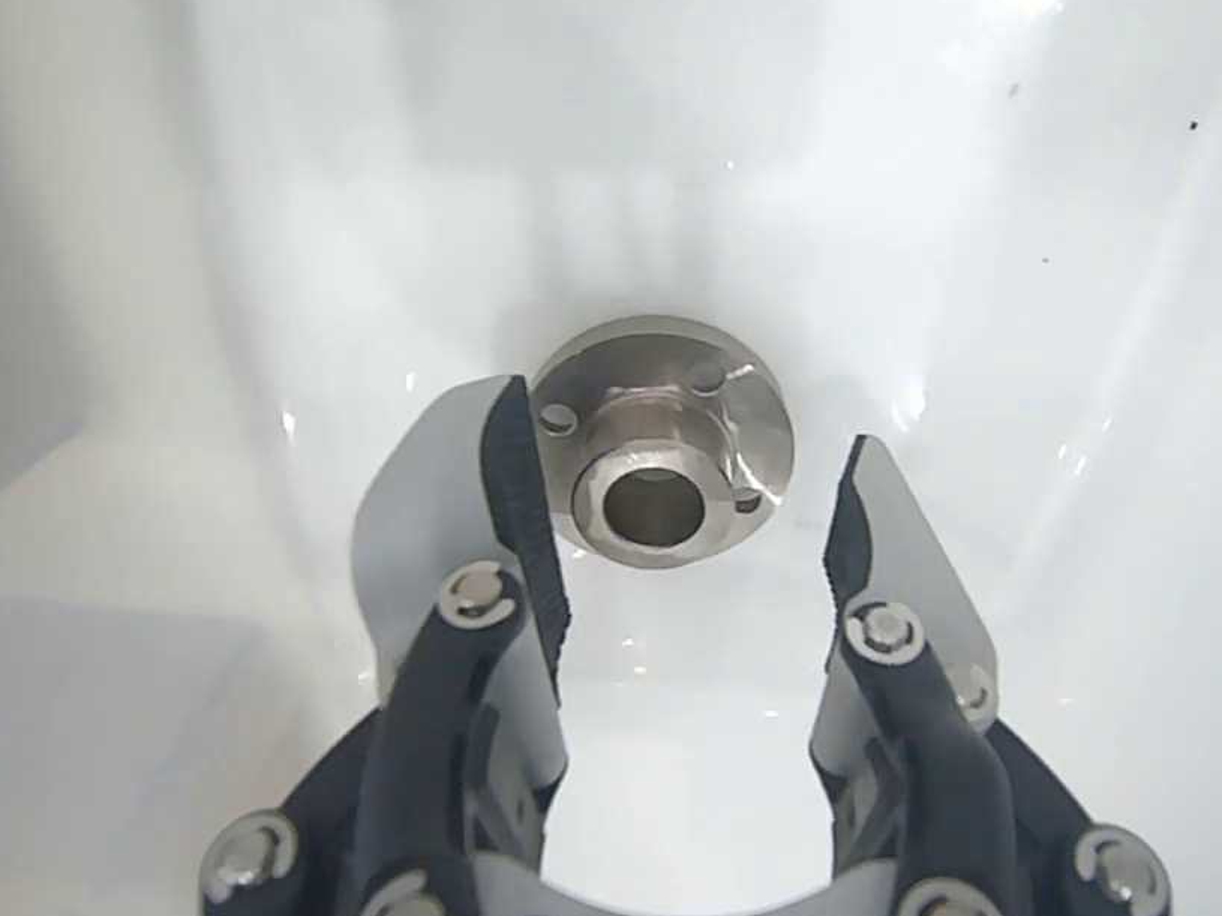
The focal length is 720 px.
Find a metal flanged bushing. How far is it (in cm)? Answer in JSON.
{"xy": [663, 422], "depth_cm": 12.5}
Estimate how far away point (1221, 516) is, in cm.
16.1
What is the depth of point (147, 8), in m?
0.106
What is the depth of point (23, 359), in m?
0.127
